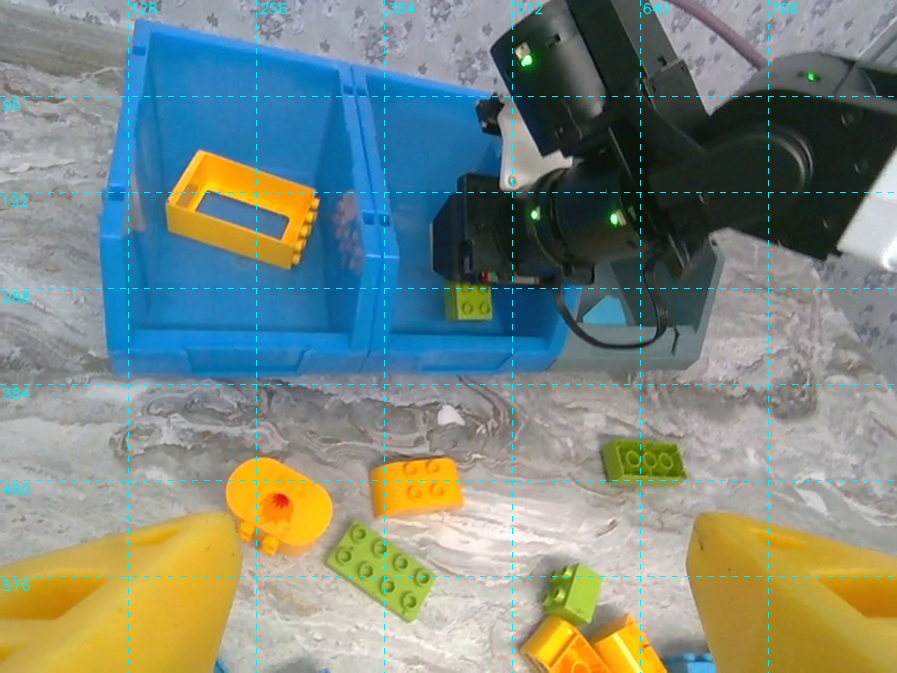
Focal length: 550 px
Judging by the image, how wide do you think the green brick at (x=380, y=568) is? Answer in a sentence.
To fit around the green brick at (x=380, y=568), the fingers should spread 1.3 inches.
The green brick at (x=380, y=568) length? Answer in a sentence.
Along its longest axis, the green brick at (x=380, y=568) measures 2.5 inches.
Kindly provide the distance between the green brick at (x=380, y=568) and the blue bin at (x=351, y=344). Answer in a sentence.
The real-world distance between the green brick at (x=380, y=568) and the blue bin at (x=351, y=344) is approximately 5.6 inches.
